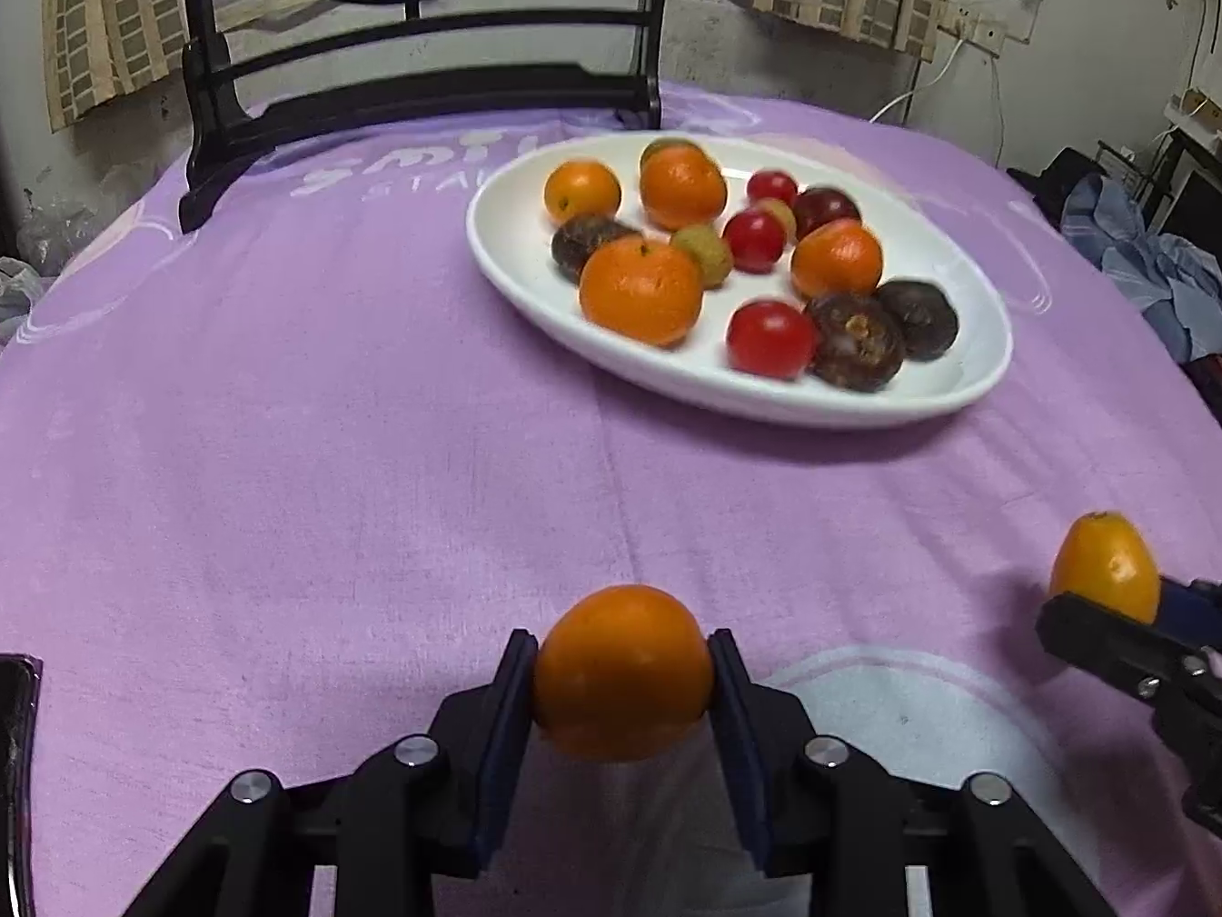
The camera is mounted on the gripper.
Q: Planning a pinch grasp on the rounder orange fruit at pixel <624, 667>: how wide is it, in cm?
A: Around 3.5 centimetres, I'd say.
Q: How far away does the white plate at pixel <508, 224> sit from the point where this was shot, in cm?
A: The camera is 22.5 centimetres from the white plate at pixel <508, 224>.
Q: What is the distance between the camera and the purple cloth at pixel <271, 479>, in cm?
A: Approximately 15.9 centimetres.
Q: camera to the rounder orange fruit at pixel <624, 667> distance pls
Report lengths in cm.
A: Depth: 9.9 centimetres.
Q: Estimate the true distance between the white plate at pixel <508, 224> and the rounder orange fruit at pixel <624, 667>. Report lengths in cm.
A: Roughly 20.7 centimetres.
